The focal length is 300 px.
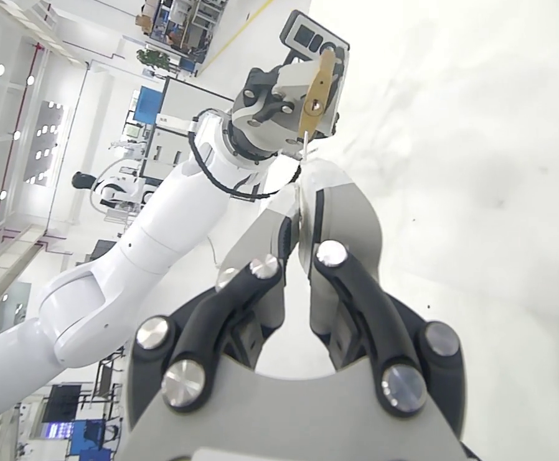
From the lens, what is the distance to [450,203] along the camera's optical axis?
271 millimetres

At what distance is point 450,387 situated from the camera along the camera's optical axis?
0.067 metres

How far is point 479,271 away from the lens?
24.5 cm

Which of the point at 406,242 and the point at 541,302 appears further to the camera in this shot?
the point at 406,242

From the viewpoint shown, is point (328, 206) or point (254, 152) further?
point (254, 152)

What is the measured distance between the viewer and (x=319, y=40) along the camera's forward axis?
27.1cm

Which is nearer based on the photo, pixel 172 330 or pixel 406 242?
pixel 172 330

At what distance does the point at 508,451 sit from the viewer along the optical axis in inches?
8.57

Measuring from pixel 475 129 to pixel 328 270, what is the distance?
0.841 feet

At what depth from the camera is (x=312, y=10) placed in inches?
23.02

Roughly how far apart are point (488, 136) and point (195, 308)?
28.1cm

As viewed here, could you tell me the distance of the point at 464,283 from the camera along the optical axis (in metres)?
0.257

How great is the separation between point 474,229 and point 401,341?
227 millimetres

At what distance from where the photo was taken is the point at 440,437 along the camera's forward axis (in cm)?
5.8

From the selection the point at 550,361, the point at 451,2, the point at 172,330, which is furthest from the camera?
the point at 451,2

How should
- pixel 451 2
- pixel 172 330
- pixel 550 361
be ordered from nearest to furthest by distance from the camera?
pixel 172 330, pixel 550 361, pixel 451 2

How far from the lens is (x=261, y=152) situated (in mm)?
293

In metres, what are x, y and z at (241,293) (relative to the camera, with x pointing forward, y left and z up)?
(0.085, 0.011, -0.017)

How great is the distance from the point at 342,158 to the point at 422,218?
0.558 feet

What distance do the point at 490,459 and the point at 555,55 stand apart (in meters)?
0.309

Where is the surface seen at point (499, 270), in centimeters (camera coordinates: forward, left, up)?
(23.1, -17.0, -3.1)

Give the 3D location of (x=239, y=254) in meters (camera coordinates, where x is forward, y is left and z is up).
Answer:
(0.098, 0.013, -0.008)

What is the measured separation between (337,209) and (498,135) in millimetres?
227
